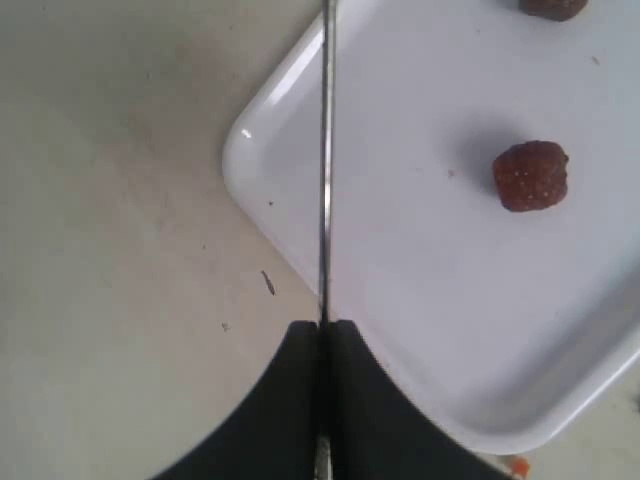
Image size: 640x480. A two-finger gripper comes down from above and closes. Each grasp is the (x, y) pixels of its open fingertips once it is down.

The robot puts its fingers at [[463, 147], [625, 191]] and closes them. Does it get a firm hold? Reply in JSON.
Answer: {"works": true}

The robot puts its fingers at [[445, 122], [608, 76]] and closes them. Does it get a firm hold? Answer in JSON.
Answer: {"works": false, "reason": "misses"}

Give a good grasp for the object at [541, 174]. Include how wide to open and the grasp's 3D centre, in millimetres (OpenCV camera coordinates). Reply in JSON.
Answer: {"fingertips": [[468, 190], [604, 170]], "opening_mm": 47, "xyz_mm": [80, -15, 186]}

